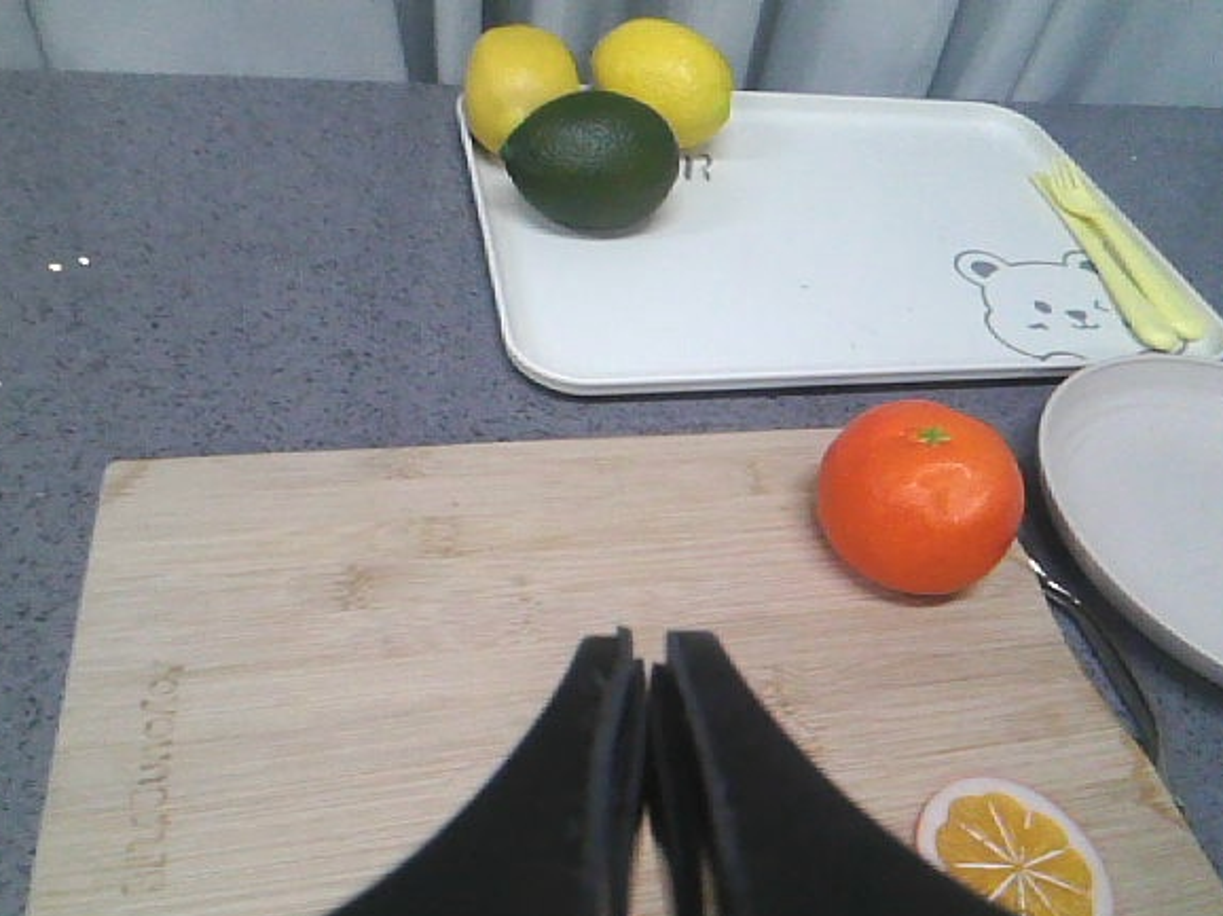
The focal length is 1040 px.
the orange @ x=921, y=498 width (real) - 7 centimetres.
